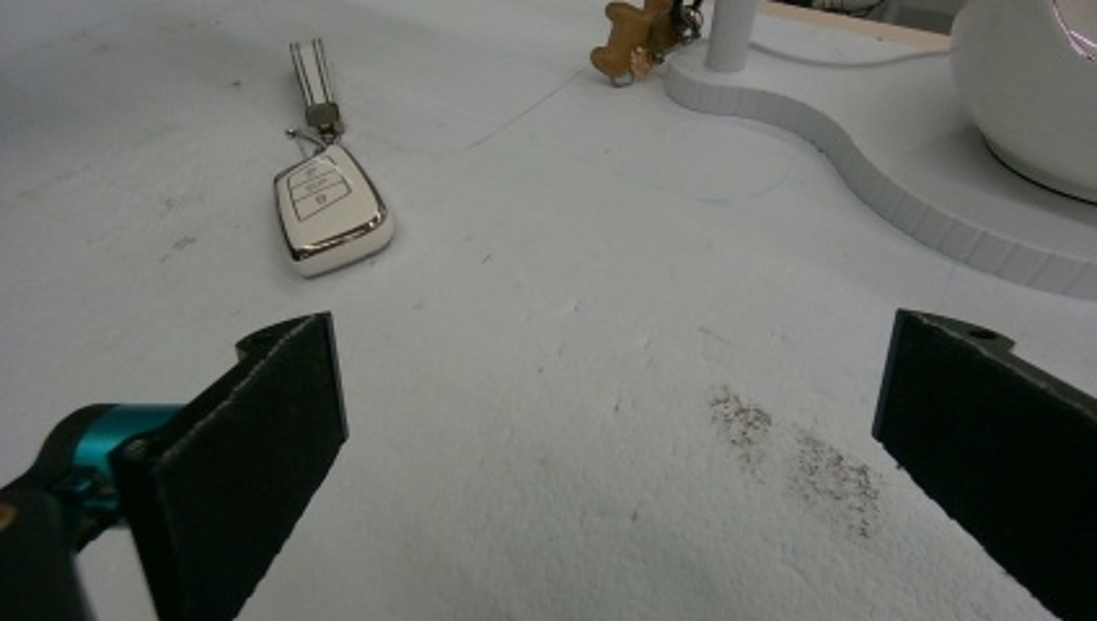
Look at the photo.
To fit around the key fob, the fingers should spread 3.7 cm.
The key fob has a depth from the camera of 21.3 cm.
